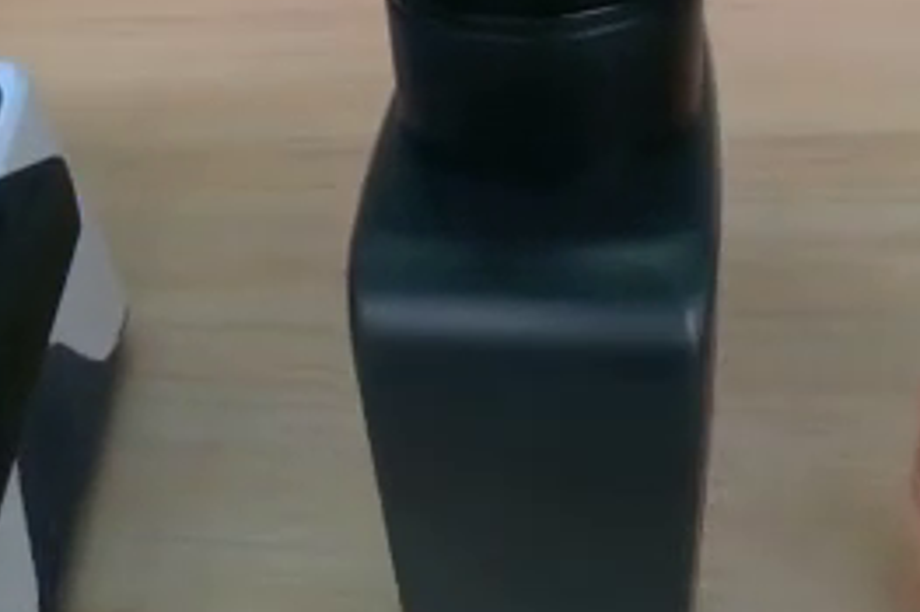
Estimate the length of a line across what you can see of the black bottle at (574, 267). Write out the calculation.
Real size ≈ 3.3 cm
Edges: (351, 262), (714, 271)
Size in pixels = √((714 − 351)² + (271 − 262)²) = 363 px
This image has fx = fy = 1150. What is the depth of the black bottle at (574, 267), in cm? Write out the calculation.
Depth = focal length × real size / size in pixels = 1150 × 3.3 / 363 = 10.5 cm
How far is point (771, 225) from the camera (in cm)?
26.9
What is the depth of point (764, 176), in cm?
28.3
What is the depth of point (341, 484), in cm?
22.3
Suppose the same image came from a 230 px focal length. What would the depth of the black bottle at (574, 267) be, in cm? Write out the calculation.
Depth = focal length × real size / size in pixels = 230 × 3.3 / 363 = 2.1 cm
